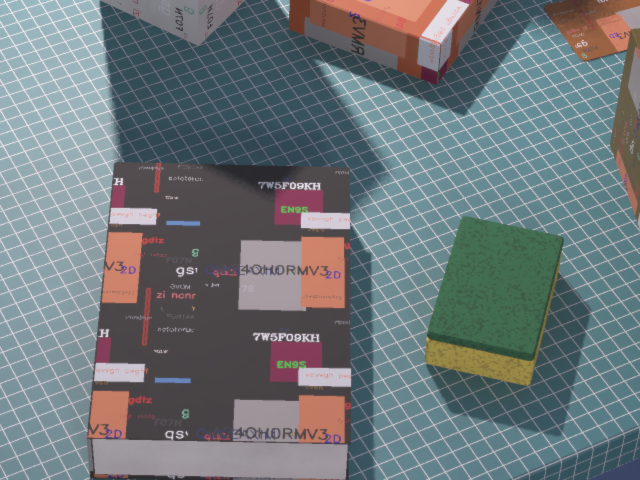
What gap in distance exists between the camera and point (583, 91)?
4.186ft

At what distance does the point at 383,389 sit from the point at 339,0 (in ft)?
0.891

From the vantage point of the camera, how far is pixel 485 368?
1119 millimetres

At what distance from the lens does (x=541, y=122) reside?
125.7 cm

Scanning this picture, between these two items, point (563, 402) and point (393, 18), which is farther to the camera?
point (393, 18)

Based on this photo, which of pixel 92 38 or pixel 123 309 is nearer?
pixel 123 309

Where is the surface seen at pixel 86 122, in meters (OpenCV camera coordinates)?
(-0.136, -0.068, 1.246)

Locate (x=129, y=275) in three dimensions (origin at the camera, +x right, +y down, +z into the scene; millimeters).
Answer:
(-100, 19, 1123)

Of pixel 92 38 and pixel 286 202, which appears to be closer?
pixel 286 202

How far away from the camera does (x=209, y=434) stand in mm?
1054

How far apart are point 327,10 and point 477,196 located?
0.154m

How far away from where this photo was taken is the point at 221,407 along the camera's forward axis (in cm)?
106.5

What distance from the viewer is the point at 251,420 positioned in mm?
1061

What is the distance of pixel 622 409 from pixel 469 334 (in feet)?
0.292

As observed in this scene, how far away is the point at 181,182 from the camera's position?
3.836ft

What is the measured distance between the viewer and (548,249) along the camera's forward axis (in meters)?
1.153

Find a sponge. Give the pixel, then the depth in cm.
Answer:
(494, 300), 112.7 cm

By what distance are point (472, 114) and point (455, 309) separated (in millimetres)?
178
